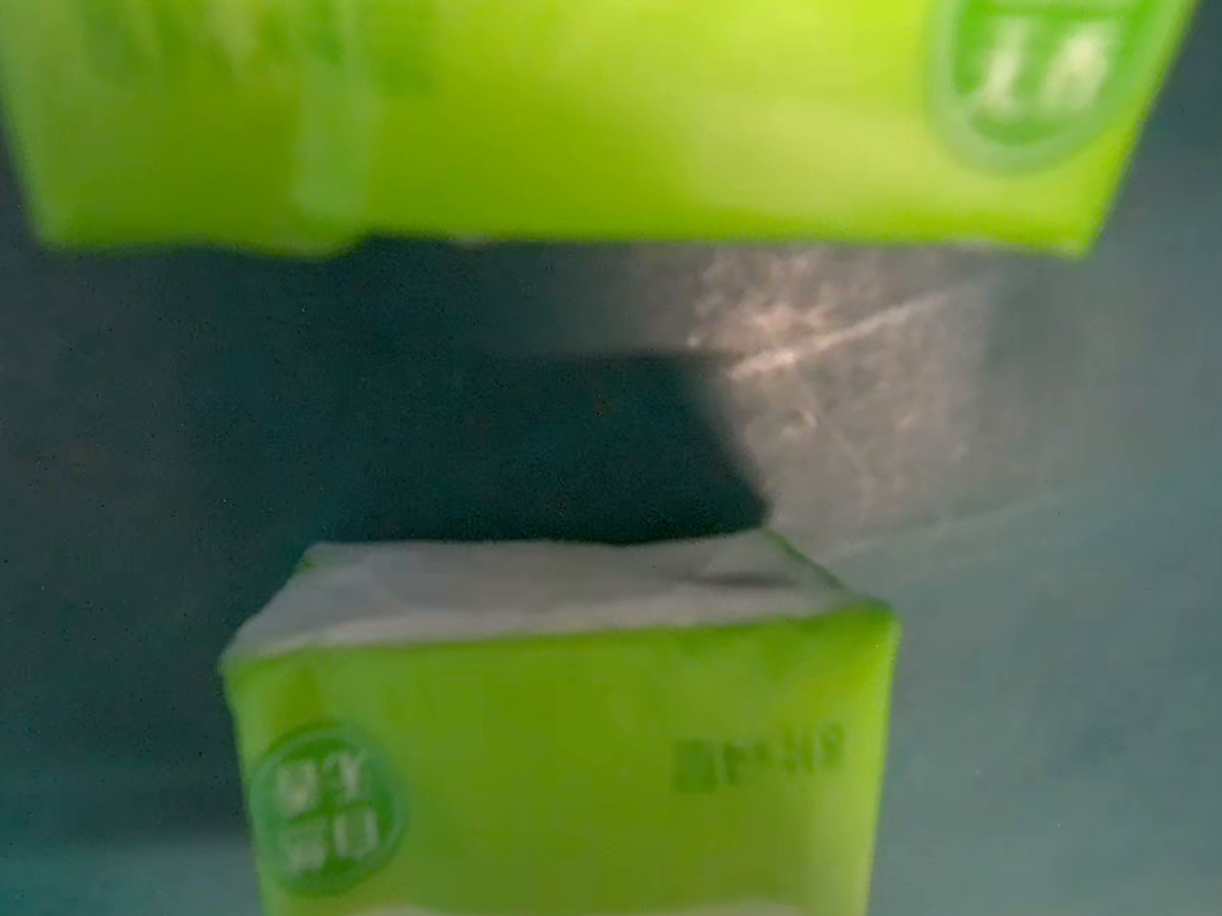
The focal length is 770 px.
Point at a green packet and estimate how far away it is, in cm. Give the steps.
Position in the image: (566, 745)
Opposite edges: (247, 801), (877, 801)
Size in the image = 877 - 247 = 630 px
Actual size: about 4.8 cm
Depth = focal length * actual size / size in the image = 770 * 4.8 / 630 = 5.9 cm
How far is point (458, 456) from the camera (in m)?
0.074
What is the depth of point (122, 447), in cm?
7.0
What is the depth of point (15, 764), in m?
0.089
